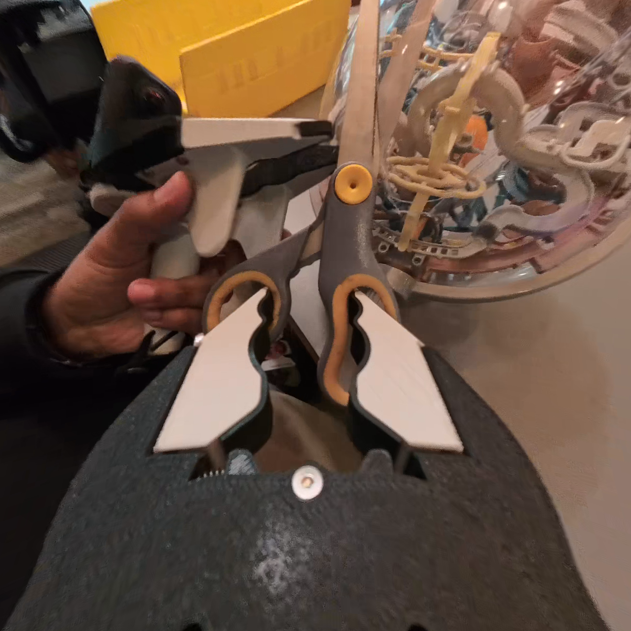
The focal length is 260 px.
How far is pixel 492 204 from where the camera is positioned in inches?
5.10

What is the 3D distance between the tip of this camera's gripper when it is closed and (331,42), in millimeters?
449

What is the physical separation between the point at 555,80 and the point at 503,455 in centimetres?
15.4

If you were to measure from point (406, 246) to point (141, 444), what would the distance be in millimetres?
155

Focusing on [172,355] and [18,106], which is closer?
[172,355]

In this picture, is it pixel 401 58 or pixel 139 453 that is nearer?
pixel 139 453

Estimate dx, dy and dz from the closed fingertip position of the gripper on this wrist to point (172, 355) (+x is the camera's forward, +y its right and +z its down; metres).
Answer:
(0.033, -0.101, 0.043)

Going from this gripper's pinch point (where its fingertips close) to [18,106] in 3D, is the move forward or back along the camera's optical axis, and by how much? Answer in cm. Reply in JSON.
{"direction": "forward", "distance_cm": 59.0}

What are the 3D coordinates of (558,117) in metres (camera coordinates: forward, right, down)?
(0.114, 0.104, -0.085)

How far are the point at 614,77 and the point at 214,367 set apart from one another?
0.195 meters

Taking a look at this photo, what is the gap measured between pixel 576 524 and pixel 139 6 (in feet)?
2.344

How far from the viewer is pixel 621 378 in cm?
20.4

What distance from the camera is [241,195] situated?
16.1 cm

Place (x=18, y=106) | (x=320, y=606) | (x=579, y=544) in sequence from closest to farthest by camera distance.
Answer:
(x=320, y=606) < (x=579, y=544) < (x=18, y=106)

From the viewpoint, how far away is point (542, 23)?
11.1cm

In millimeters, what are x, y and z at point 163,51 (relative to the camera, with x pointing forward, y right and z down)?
(411, -236, -410)

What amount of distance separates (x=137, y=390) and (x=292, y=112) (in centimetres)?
42.0

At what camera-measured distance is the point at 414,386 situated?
0.256 ft

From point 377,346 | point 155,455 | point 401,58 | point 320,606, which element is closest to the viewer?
point 320,606

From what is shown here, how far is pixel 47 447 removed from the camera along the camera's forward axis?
199 mm

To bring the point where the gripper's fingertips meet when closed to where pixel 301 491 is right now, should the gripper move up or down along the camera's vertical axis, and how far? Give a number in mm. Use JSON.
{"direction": "down", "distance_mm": 49}

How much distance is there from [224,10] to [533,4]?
21.01 inches

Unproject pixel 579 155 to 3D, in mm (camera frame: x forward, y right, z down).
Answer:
(116, 116, -70)

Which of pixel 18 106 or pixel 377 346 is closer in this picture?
pixel 377 346

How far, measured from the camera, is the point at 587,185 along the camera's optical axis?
0.120 m

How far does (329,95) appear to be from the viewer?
0.528ft

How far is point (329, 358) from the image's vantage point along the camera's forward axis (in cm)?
12.5
